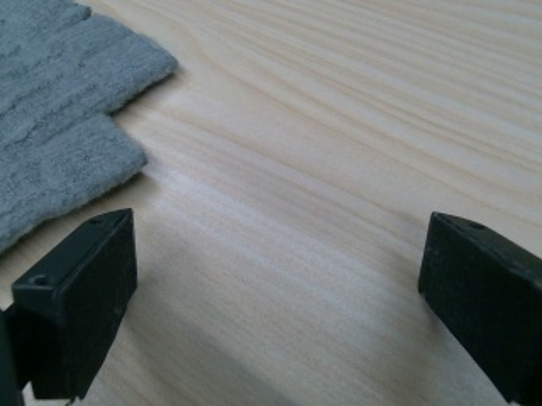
Q1. What is the Euclidean distance between point (422, 185) and the wooden table at (358, 127)? Give it in cm. Roughly is fine.
A1. 3 centimetres

Q2. Can you tell if the wooden table at (358, 127) is closer to the camera than point (400, 48)?
A2. yes

Q3. I'd like the distance from the camera to point (298, 210). Give it in cm. Roughly is fine.
A3. 12 centimetres

Q4. the depth at point (116, 54)? Give it in cm. Roughly is fine.
A4. 13 centimetres

Q5. In this picture, how far from the camera is point (227, 296)? Give it in cm. Roughly is fine.
A5. 10 centimetres

Q6. Straight-line distance, point (400, 48) to point (116, 54)? Give it in cm. Roughly is fine.
A6. 11 centimetres

Q7. Could you estimate how far point (195, 137) is from the camera? Give it in cm. Roughly is fine.
A7. 13 centimetres

Q8. If you measured straight from point (398, 146) to point (227, 296) with a ruler, what would you get? Give it in cm. Roughly is fine.
A8. 8 centimetres

